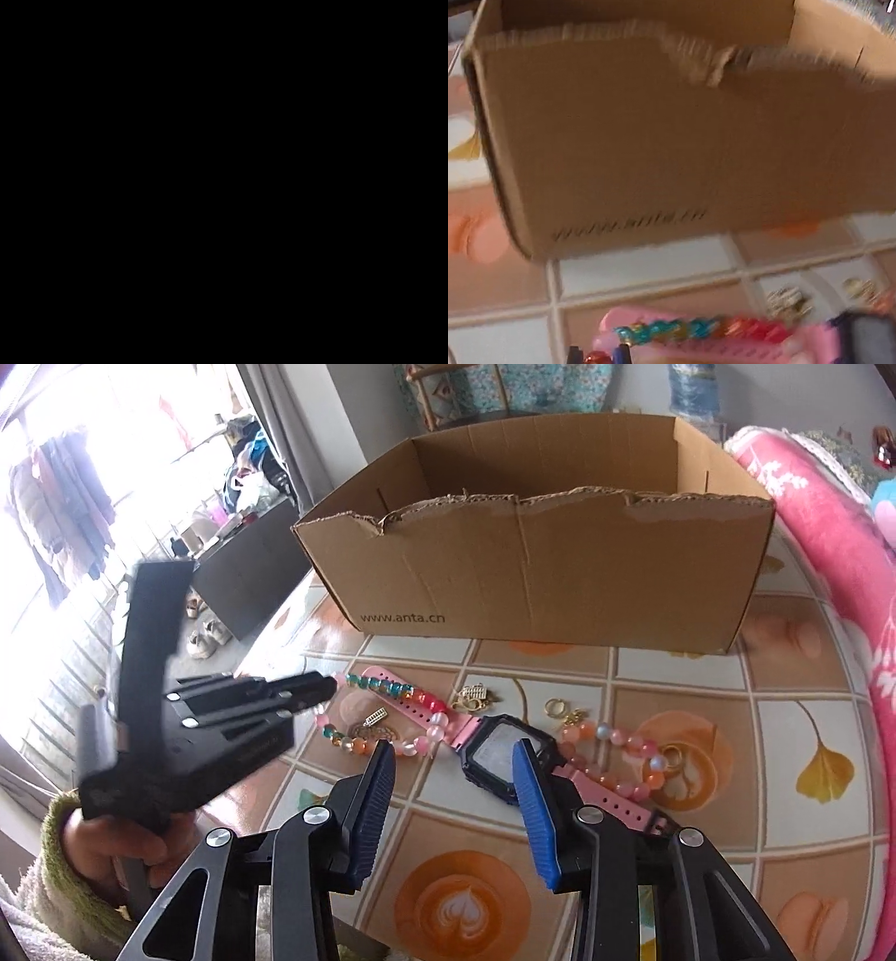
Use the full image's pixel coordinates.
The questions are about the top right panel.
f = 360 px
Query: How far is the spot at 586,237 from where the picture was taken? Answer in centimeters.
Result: 17.0
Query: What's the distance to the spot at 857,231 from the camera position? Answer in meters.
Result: 0.232
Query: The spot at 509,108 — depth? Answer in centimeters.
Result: 11.3
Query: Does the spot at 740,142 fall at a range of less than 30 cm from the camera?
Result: yes
